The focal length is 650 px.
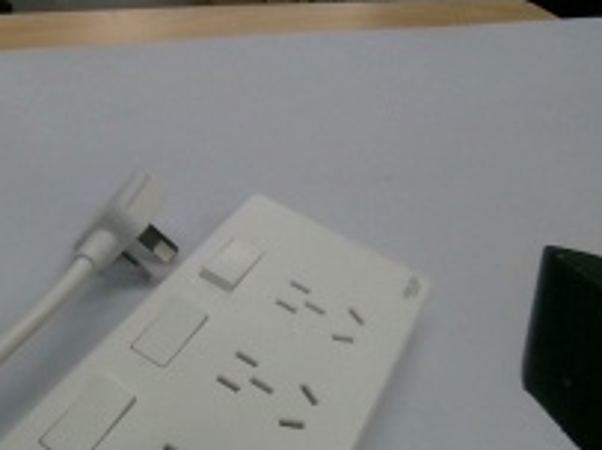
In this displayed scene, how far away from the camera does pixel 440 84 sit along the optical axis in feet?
1.607

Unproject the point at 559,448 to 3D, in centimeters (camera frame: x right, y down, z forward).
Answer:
(9.3, 8.3, 25.9)

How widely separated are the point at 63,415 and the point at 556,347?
0.137 metres

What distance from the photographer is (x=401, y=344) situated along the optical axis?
9.59 inches

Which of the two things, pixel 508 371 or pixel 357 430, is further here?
pixel 508 371

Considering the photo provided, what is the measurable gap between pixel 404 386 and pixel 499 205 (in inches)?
6.20

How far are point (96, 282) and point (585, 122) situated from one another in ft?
1.253

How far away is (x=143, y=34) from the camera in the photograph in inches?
18.79

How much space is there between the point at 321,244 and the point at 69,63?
21.2cm

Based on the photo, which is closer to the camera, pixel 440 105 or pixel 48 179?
pixel 48 179

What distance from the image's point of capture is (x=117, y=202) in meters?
0.240

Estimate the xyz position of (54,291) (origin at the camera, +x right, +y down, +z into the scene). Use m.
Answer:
(-0.086, 0.023, 0.214)

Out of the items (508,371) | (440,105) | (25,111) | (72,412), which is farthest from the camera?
(440,105)

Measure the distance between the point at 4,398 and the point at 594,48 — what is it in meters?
0.593

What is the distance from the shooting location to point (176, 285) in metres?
0.231

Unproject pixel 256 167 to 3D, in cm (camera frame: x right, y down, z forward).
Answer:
(-2.5, -3.1, 34.8)

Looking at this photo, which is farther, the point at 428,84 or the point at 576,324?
the point at 428,84

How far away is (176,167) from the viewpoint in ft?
1.081

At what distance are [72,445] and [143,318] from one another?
0.175ft

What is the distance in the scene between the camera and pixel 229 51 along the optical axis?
44.5cm

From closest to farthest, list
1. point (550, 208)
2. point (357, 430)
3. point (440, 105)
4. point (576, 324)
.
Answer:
point (576, 324), point (357, 430), point (550, 208), point (440, 105)

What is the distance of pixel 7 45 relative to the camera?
0.415m

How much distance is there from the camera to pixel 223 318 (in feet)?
0.742
